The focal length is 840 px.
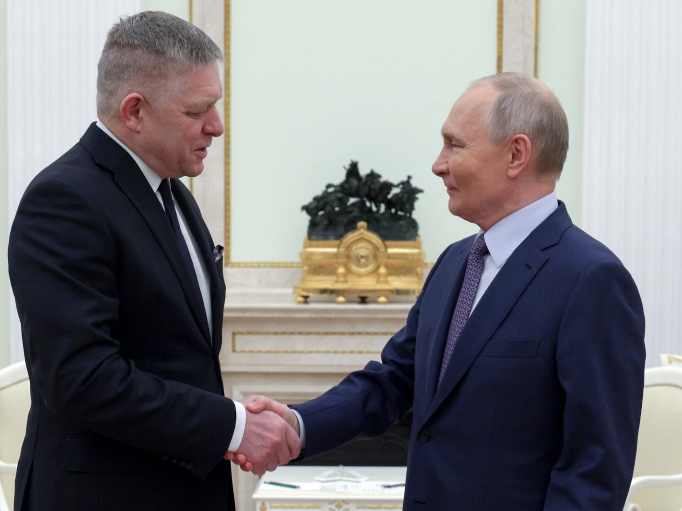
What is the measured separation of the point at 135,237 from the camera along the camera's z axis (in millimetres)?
1791

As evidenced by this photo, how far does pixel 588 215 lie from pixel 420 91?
3.93 feet

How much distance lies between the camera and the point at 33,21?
184 inches

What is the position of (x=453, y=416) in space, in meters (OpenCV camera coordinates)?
(0.23, 0.34, 1.75)

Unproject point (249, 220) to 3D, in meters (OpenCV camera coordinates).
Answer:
(-0.53, -0.21, 4.86)

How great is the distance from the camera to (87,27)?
471 centimetres

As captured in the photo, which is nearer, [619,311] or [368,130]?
[619,311]

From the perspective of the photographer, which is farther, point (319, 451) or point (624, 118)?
point (624, 118)

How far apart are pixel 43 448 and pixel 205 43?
98 cm

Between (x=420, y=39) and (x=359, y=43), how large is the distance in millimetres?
358

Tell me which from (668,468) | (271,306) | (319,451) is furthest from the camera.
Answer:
(271,306)

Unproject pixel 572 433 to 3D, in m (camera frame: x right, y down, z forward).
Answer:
(0.44, 0.34, 1.59)

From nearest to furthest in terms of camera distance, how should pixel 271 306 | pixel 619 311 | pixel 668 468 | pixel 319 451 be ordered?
pixel 619 311 → pixel 319 451 → pixel 668 468 → pixel 271 306

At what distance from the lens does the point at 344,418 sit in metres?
2.22

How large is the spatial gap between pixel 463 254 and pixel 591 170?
10.1ft

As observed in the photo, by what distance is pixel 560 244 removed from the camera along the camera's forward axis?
5.70 feet

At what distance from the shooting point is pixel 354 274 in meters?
4.56

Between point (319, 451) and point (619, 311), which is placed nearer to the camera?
point (619, 311)

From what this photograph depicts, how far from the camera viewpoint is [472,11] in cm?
486

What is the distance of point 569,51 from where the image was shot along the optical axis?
486 cm

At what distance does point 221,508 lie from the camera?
1.93 m

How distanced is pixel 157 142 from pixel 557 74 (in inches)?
137

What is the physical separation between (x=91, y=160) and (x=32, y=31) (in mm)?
3212
